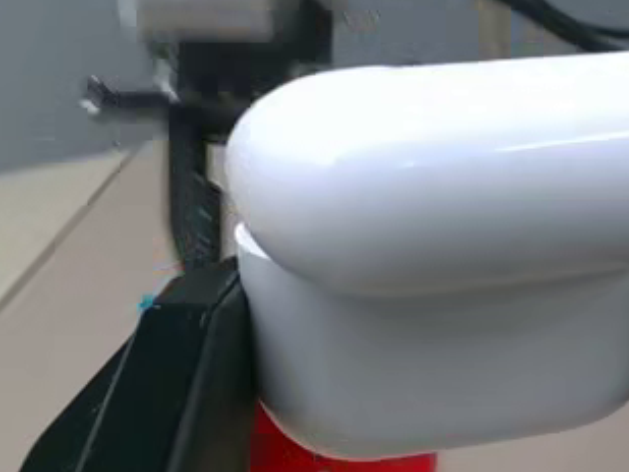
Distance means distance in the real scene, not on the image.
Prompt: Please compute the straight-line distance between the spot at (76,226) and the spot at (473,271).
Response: 587 millimetres.

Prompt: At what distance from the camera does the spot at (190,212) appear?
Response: 242 millimetres.

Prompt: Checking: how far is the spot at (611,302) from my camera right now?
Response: 84 millimetres.

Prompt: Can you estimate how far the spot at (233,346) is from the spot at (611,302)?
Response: 41 millimetres.

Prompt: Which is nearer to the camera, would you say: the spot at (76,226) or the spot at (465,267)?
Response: The spot at (465,267).

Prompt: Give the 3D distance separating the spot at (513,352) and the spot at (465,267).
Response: 19 millimetres.

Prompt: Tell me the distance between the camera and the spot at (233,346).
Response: 85 millimetres.

